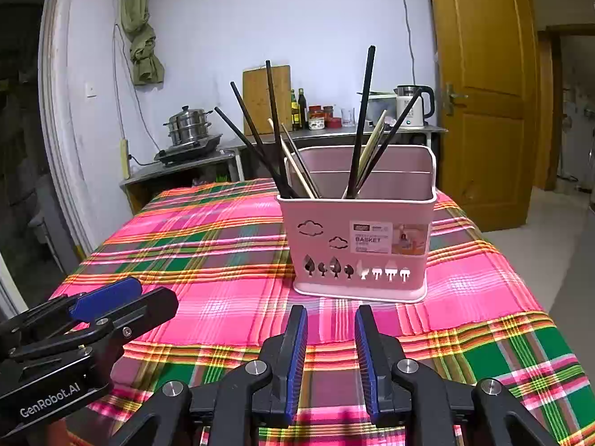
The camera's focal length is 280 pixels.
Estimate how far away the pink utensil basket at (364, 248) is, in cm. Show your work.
True size ≈ 13.5 cm
Edges: (284, 224), (431, 224)
Apparent size = 431 - 284 = 147 px
Distance from the camera = focal length * true size / apparent size = 280 * 13.5 / 147 = 25.7 cm
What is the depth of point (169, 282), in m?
0.33
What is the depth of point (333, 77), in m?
1.49
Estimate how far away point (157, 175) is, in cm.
124.4
